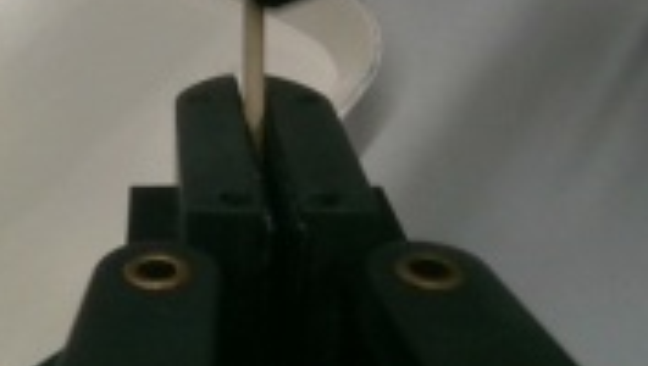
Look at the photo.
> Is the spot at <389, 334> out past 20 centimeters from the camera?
no
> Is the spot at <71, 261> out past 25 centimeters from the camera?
no
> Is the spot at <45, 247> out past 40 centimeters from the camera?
no
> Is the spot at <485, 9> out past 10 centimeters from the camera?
yes
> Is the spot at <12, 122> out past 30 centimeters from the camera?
no
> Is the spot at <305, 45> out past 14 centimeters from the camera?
yes
